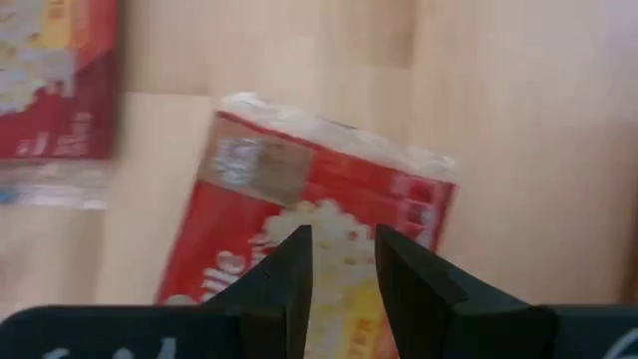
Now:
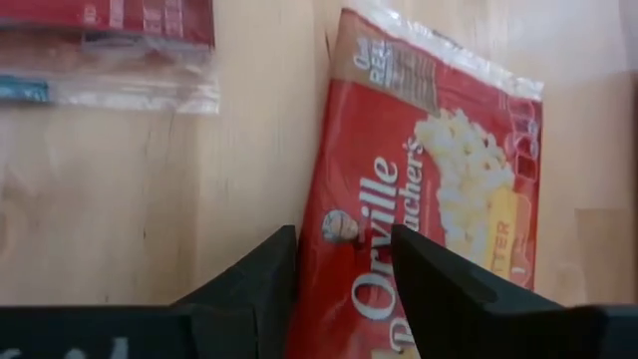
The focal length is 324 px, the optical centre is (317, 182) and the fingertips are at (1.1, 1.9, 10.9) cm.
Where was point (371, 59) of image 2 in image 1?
[230, 159]
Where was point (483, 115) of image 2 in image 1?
[364, 202]
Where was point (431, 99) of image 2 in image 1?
[290, 193]
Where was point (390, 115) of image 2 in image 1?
[240, 212]
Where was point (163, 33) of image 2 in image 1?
[69, 154]
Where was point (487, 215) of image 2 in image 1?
[345, 310]
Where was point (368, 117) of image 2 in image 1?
[217, 215]
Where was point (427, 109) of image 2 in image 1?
[283, 203]
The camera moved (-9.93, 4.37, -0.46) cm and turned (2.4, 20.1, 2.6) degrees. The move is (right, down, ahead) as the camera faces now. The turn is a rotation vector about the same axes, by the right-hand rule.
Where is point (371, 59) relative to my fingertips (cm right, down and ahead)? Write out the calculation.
In image 1: (230, 159)
Lens distortion: small
Corrected for the turn = (230, 159) rotated by (-2.4, -20.1, -2.6) degrees = (89, 177)
Parallax in x = 89 - 371 = -282 px
Pixels from centre = 89 - 317 = -228 px
Depth = (focal length × move right - pixels from centre × move ahead) / parallax = (324 × (-9.93) - (-228) × (-0.46)) / (-282) = (-3217.32 - 104.88) / (-282) = -3322.2 / (-282) = 11.8 cm
Right of the camera = (x - centre x) × depth / focal length = (371 - 317) × 11.8 / 324 = 2.0 cm
Down from the camera = (y - centre y) × depth / focal length = (59 - 182) × 11.8 / 324 = -4.5 cm
From the fingertips = (right, down, depth) - fingertips = (2.0, -4.5, 11.8) - (1.1, 1.9, 10.9) = (0.9, -6.4, 0.9) cm
If I closed now, would that point be between the fingertips? no
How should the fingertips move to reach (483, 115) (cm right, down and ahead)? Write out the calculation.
In image 1: (364, 202)
Lens distortion: small
Corrected for the turn = (364, 202) rotated by (-2.4, -20.1, -2.6) degrees = (250, 217)
Parallax in x = 250 - 483 = -233 px
Pixels from centre = 250 - 317 = -67 px
Depth = (focal length × move right - pixels from centre × move ahead) / parallax = (324 × (-9.93) - (-67) × (-0.46)) / (-233) = (-3217.32 - 30.82) / (-233) = -3248.14 / (-233) = 13.9 cm
Right of the camera = (x - centre x) × depth / focal length = (483 - 317) × 13.9 / 324 = 7.1 cm
Down from the camera = (y - centre y) × depth / focal length = (115 - 182) × 13.9 / 324 = -2.9 cm
From the fingertips = (right, down, depth) - fingertips = (7.1, -2.9, 13.9) - (1.1, 1.9, 10.9) = (6.0, -4.8, 3.0) cm
If I closed now, would that point be between the fingertips? no
